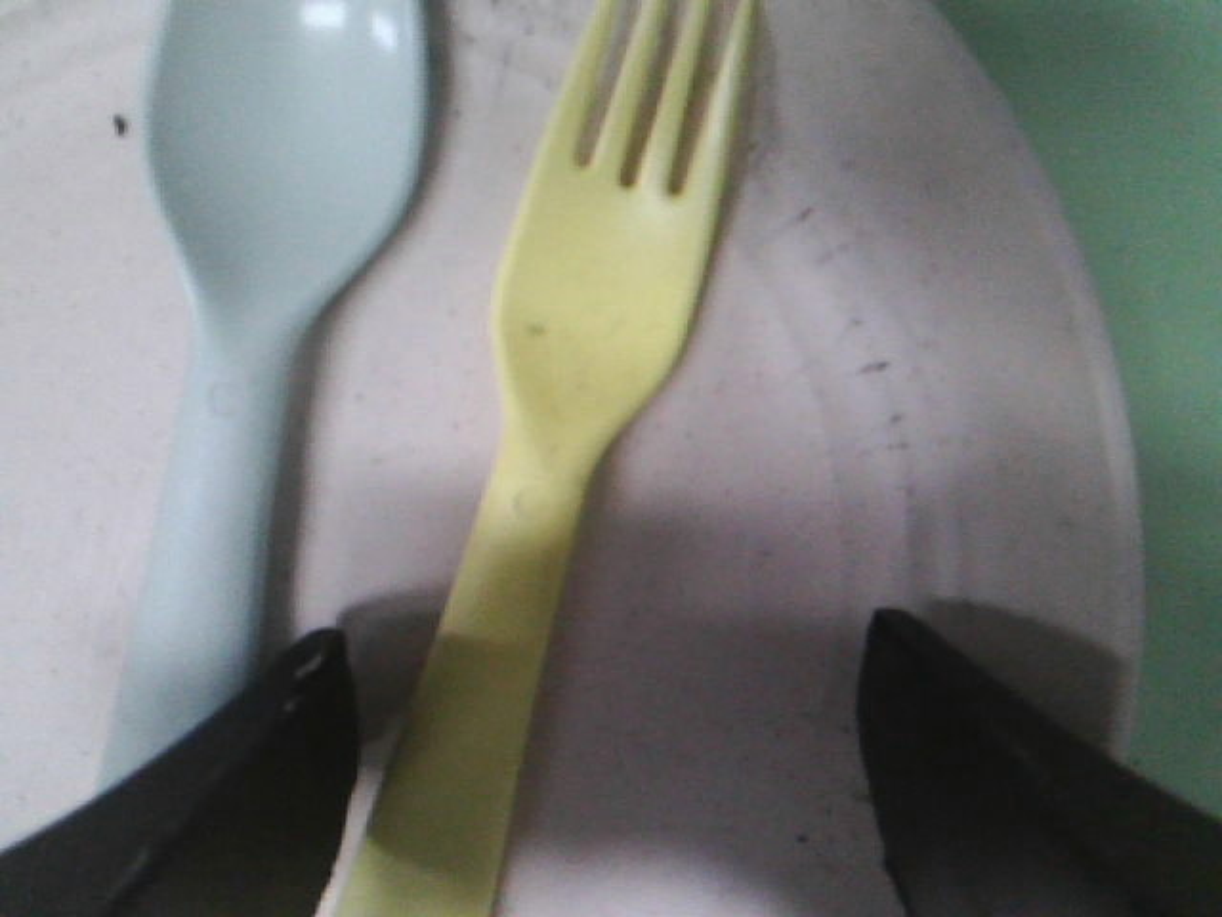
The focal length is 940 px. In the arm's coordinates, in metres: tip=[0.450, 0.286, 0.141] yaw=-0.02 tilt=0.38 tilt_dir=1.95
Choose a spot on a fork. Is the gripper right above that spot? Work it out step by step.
Fork: at (604, 262)
Spot straight below the gripper: (636, 679)
Error right in the picture ≈ -0.001 m
Error up in the picture ≈ 0.053 m
Picture right, in the arm's axes = (cos(yaw), sin(yaw)) = (cos(-0.02), sin(-0.02)) = (1.000, -0.020)
Picture up, in the arm's axes = (-sin(yaw), cos(yaw)) = (0.020, 1.000)
Move = error right × picture right + error up × picture up = -0.001 × (1.000, -0.020) + 0.053 × (0.020, 1.000) = (0.000, 0.053) m
Target = tip + move = (0.450, 0.286) + (0.000, 0.053) = (0.450, 0.339) m
Length of the move = √(0.000² + 0.053²) = 0.053 m
Lined up (within 0.02 m)? 0.053 ≥ 0.02, so no
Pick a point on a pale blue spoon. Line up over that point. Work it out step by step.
Pale blue spoon: at (287, 104)
Spot straight below the gripper: (636, 679)
Error right in the picture ≈ -0.039 m
Error up in the picture ≈ 0.073 m
Picture right, in the arm's axes = (cos(yaw), sin(yaw)) = (cos(-0.02), sin(-0.02)) = (1.000, -0.020)
Picture up, in the arm's axes = (-sin(yaw), cos(yaw)) = (0.020, 1.000)
Move = error right × picture right + error up × picture up = -0.039 × (1.000, -0.020) + 0.073 × (0.020, 1.000) = (-0.038, 0.074) m
Target = tip + move = (0.450, 0.286) + (-0.038, 0.074) = (0.412, 0.360) m
Length of the move = √((-0.038)² + 0.074²) = 0.083 m
Lined up to begin with (within 0.02 m)? 0.083 ≥ 0.02, so no
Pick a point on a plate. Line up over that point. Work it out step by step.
Plate: at (888, 425)
Spot straight below the gripper: (636, 679)
Error right in the picture ≈ 0.032 m
Error up in the picture ≈ 0.032 m
Picture right, in the arm's axes = (cos(yaw), sin(yaw)) = (cos(-0.02), sin(-0.02)) = (1.000, -0.020)
Picture up, in the arm's axes = (-sin(yaw), cos(yaw)) = (0.020, 1.000)
Move = error right × picture right + error up × picture up = 0.032 × (1.000, -0.020) + 0.032 × (0.020, 1.000) = (0.033, 0.031) m
Target = tip + move = (0.450, 0.286) + (0.033, 0.031) = (0.483, 0.317) m
Length of the move = √(0.033² + 0.031²) = 0.045 m
Lined up to begin with (within 0.02 m)? 0.045 ≥ 0.02, so no
